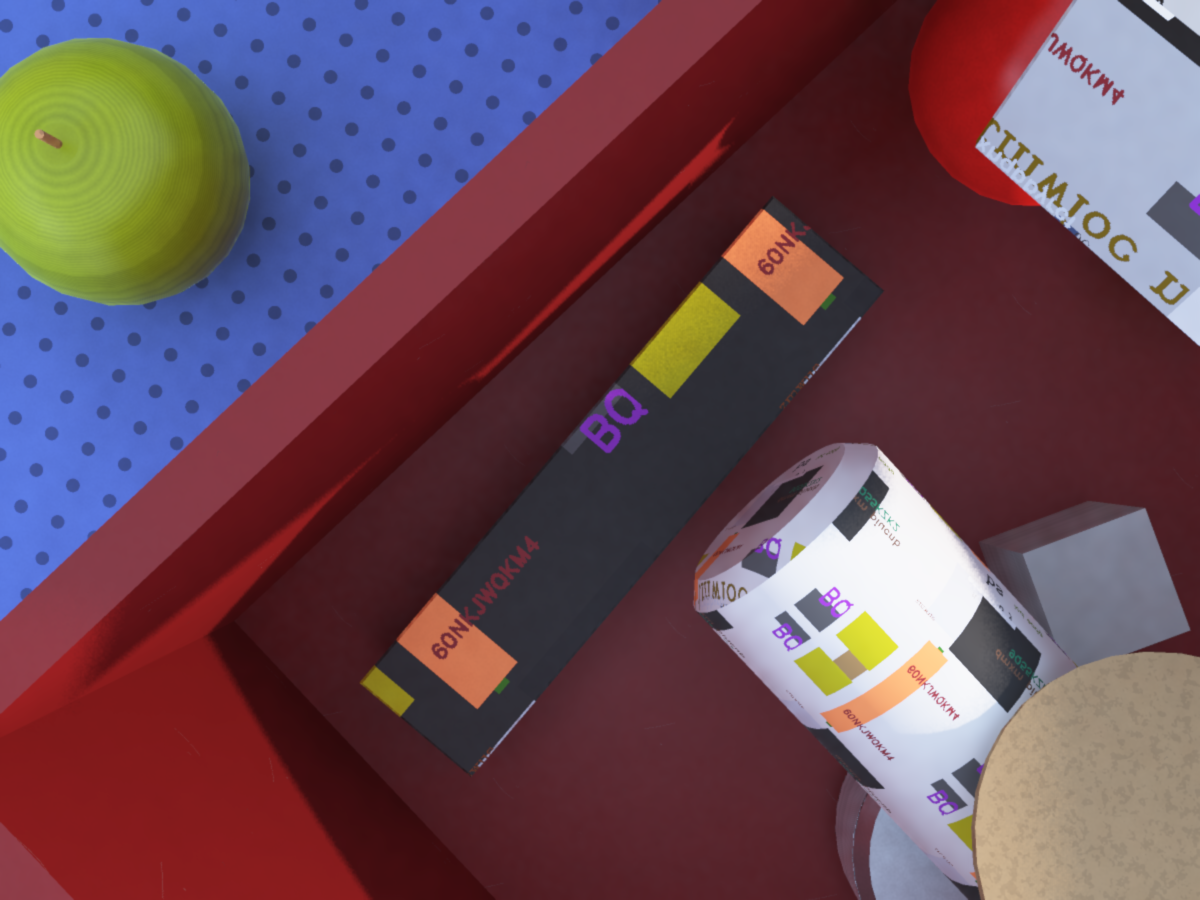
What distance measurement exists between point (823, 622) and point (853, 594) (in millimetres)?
10

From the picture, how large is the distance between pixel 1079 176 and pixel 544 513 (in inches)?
7.16

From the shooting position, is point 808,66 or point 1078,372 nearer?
point 808,66

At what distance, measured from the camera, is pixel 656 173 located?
0.285m

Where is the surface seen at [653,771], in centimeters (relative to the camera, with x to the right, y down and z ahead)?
(1.8, 10.9, 38.0)

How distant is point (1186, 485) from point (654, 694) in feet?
0.633

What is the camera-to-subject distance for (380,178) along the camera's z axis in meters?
0.381

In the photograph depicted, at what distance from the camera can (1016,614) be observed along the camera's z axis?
0.290 meters

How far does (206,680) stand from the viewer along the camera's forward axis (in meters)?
0.328

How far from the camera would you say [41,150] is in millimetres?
308

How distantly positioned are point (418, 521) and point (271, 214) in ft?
0.379

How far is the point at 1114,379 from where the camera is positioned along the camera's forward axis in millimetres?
378

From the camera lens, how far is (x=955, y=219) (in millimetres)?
378

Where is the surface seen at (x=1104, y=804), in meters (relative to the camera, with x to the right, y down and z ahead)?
(0.119, 0.084, 0.265)

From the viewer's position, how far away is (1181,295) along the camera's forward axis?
0.681ft

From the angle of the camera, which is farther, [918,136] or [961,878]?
[918,136]

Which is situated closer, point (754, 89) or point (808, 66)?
point (754, 89)
